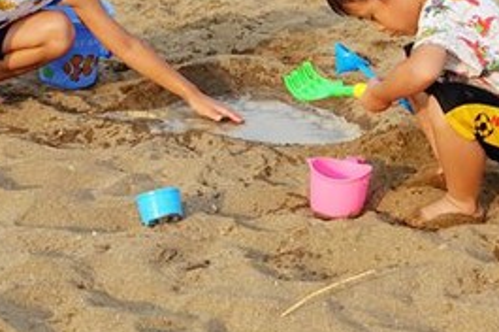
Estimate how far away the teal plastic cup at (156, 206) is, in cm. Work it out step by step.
Edge pixels: (137, 212), (182, 199)
Real span ≈ 13.5 cm
Span in the image = √((182 − 137)² + (212 − 199)²) = 47 px
Focal length ≈ 1080 px
Depth = focal length × real span / span in the image = 1080 × 13.5 / 47 = 310.2 cm
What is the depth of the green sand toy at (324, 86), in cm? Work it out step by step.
Edge pixels: (289, 71), (357, 97)
Real span ≈ 27.8 cm
Span in the image = √((357 − 289)² + (97 − 71)²) = 73 px
Depth = focal length × real span / span in the image = 1080 × 27.8 / 73 = 411.3 cm
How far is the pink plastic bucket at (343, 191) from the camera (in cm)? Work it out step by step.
Edge pixels: (308, 186), (370, 186)
Real span ≈ 18.2 cm
Span in the image = 370 − 308 = 62 px
Depth = focal length × real span / span in the image = 1080 × 18.2 / 62 = 317.0 cm
